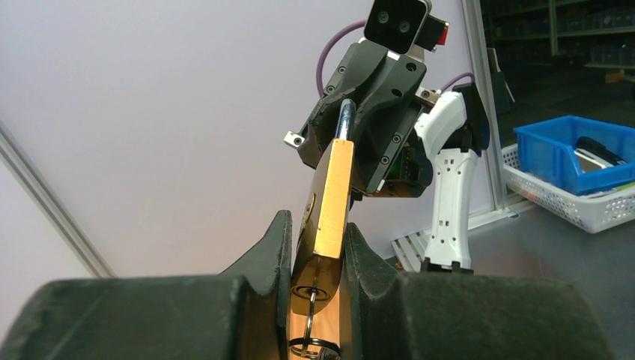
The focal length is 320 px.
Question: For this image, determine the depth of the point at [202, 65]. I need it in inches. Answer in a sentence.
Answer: The point at [202, 65] appears at a camera distance of 26.9 in.

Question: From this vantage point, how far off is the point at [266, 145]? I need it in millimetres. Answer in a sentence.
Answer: The point at [266, 145] lies at roughly 754 mm from the camera.

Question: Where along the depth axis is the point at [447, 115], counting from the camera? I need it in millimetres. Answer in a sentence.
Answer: The point at [447, 115] sits 473 mm from the camera.

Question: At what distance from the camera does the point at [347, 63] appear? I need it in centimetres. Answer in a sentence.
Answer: From the lens, the point at [347, 63] is about 23.4 cm away.

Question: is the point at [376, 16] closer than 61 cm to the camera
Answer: Yep

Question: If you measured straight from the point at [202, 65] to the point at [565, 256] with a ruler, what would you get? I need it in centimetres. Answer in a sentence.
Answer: A string stretched from the point at [202, 65] to the point at [565, 256] would measure 83.3 cm.

